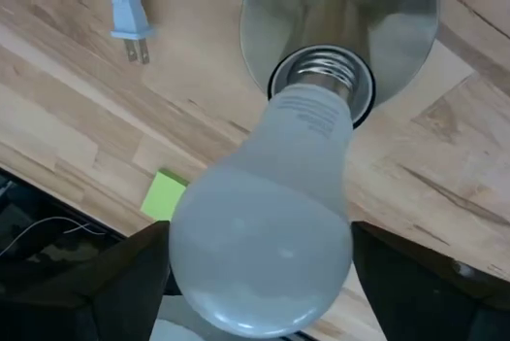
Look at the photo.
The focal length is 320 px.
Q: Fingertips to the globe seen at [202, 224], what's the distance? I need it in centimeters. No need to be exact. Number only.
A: 3
